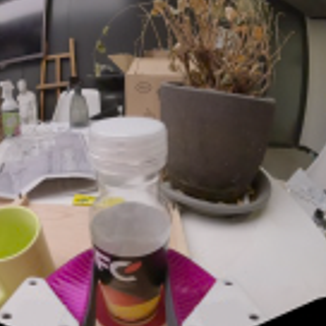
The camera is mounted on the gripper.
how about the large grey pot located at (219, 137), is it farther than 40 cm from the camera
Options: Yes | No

No

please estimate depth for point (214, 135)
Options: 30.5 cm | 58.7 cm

30.5 cm

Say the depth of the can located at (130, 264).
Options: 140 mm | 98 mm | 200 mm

98 mm

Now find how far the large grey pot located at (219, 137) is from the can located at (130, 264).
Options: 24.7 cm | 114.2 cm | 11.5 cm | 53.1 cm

24.7 cm

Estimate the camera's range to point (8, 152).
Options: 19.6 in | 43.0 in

19.6 in

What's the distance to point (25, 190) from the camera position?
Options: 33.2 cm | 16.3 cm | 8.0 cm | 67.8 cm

33.2 cm

